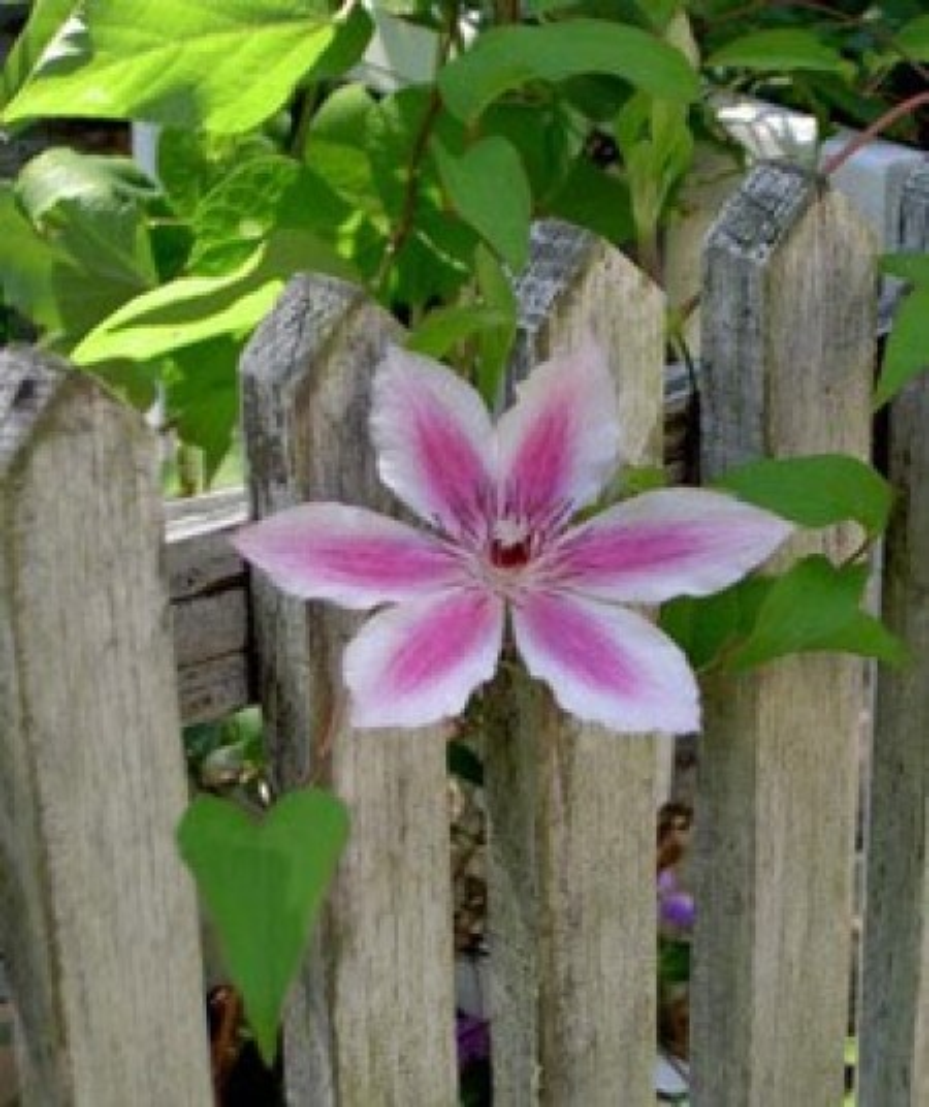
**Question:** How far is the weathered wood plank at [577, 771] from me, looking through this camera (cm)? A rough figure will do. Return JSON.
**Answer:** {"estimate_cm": 154}

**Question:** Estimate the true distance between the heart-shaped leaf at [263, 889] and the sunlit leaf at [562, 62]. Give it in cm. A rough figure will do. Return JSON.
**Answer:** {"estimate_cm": 29}

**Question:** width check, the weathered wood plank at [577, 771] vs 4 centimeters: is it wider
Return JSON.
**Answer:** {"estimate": true}

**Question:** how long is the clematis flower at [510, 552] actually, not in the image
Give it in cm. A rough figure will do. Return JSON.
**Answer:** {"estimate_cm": 17}

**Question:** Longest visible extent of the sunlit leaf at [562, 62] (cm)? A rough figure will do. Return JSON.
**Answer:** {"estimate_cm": 8}

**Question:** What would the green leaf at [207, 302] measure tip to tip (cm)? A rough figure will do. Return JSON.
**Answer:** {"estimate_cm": 10}

